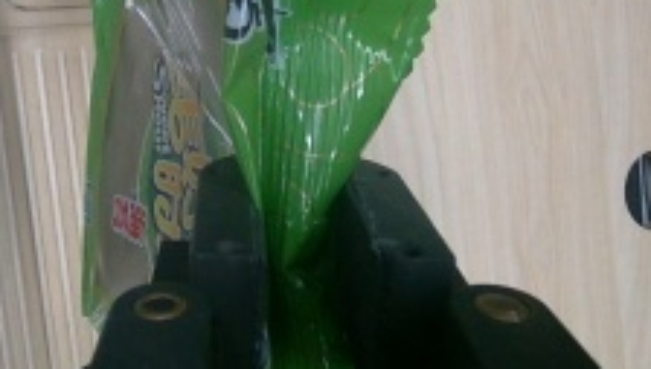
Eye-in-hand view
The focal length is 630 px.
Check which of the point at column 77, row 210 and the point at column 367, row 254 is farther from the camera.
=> Looks like the point at column 77, row 210.
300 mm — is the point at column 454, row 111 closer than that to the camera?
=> No
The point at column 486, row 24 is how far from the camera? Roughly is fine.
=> Maybe 364 mm.
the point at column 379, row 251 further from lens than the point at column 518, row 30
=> No
